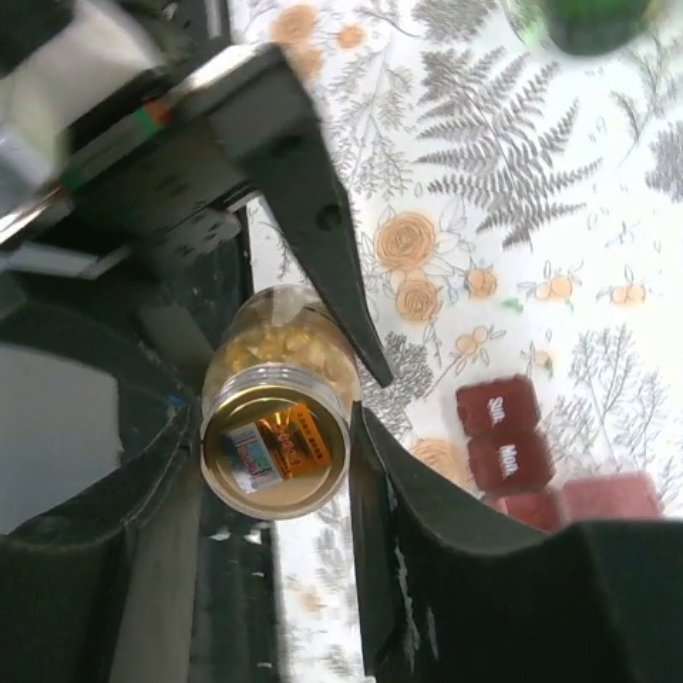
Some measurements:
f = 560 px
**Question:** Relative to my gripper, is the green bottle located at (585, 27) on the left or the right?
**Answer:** Right

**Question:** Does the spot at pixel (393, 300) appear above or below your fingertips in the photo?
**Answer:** Above

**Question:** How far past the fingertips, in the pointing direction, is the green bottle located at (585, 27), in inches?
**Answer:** About 10.3 in

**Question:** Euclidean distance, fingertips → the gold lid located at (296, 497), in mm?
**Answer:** About 20 mm

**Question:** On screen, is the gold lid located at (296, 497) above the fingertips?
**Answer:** No

